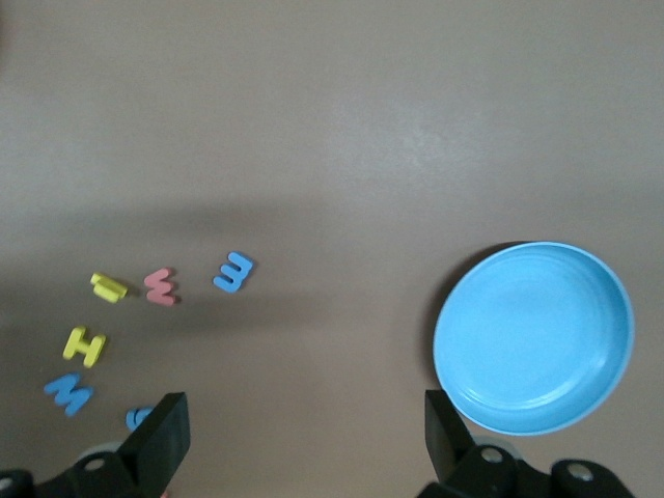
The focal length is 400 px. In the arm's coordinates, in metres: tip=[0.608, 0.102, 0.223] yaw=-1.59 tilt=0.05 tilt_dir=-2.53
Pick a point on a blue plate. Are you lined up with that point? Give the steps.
Blue plate: pixel (533, 337)
Spot straight below the gripper: (313, 275)
Offset right in the picture ≈ 0.224 m
Offset up in the picture ≈ -0.071 m
Picture right, in the arm's axes = (cos(yaw), sin(yaw)) = (cos(-1.59), sin(-1.59)) = (-0.019, -1.000)
Picture up, in the arm's axes = (-sin(yaw), cos(yaw)) = (1.000, -0.019)
Move = offset right · picture right + offset up · picture up = 0.224 · (-0.019, -1.000) + (-0.071) · (1.000, -0.019) = (-0.075, -0.223) m
Goal = tip + move = (0.608, 0.102) + (-0.075, -0.223) = (0.533, -0.121) m
Length of the move = √((-0.075)² + (-0.223)²) = 0.235 m
Lined up (within 0.02 m)? 0.235 ≥ 0.02, so no
